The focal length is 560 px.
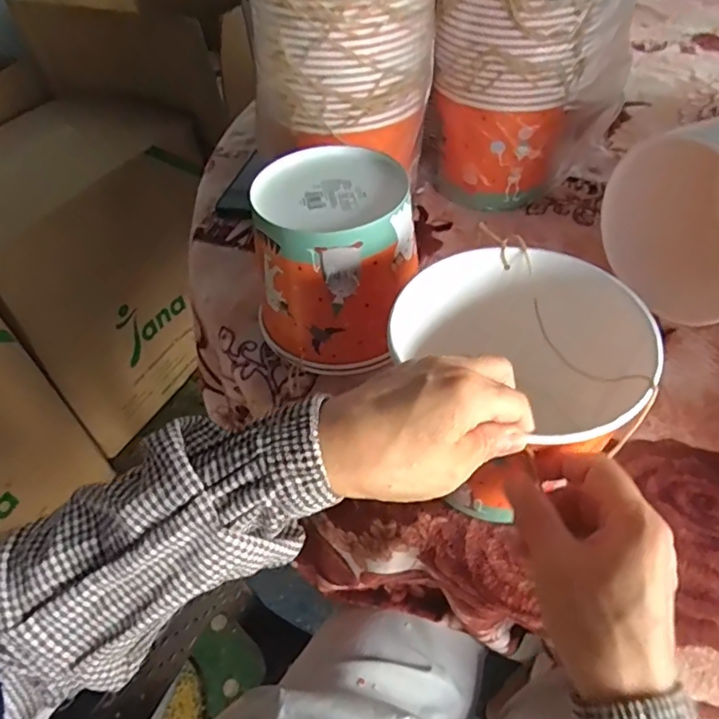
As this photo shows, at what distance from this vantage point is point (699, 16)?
1.023 metres

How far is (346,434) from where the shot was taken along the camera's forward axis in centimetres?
25.0

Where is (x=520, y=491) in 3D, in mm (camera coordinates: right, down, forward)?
(85, 70, 296)

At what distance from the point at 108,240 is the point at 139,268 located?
4.53 inches

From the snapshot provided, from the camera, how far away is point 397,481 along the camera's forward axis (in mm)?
251

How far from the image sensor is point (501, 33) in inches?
20.17

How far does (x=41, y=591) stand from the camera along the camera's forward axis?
0.906 ft

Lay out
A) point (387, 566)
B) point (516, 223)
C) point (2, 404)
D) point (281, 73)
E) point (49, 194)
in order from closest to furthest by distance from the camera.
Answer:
point (387, 566) → point (281, 73) → point (516, 223) → point (2, 404) → point (49, 194)

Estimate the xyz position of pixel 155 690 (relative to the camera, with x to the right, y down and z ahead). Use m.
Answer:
(-0.176, 0.286, 0.485)

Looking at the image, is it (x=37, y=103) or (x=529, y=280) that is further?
(x=37, y=103)

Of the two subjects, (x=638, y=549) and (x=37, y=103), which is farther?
(x=37, y=103)

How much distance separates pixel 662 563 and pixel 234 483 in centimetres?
19.8

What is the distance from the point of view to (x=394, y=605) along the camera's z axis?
0.556 meters

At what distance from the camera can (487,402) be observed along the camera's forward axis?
26.8cm

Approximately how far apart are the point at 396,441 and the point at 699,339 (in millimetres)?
394

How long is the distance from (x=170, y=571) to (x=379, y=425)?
0.123m

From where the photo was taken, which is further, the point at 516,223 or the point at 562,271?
the point at 516,223

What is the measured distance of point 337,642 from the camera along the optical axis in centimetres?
54.8

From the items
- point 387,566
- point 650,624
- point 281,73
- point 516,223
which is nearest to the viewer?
point 650,624

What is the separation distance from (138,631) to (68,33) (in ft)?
4.737

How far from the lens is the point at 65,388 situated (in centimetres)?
125.3

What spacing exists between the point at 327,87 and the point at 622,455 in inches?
16.10

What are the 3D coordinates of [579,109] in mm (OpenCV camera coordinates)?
(226, -257, 577)
